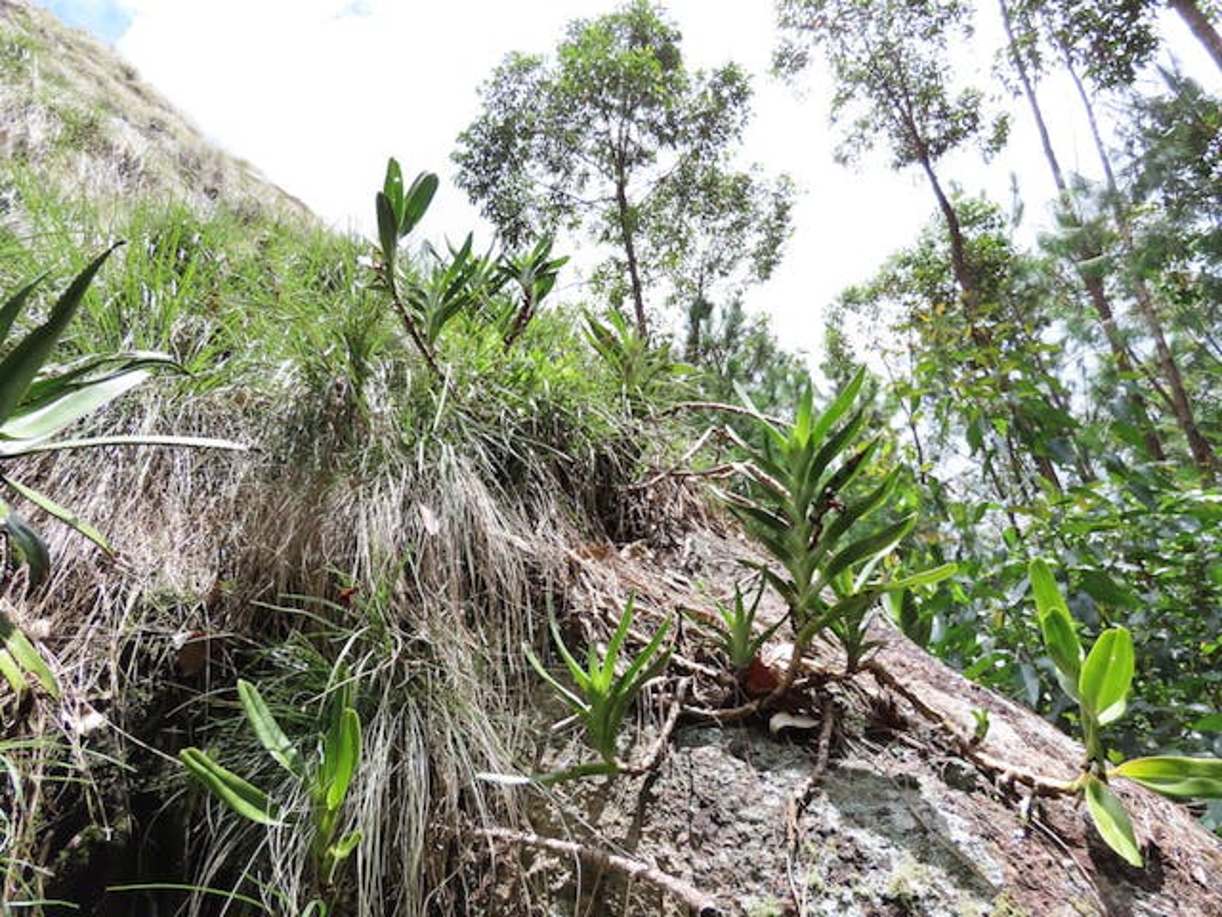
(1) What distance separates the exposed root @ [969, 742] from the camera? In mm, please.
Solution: 962 mm.
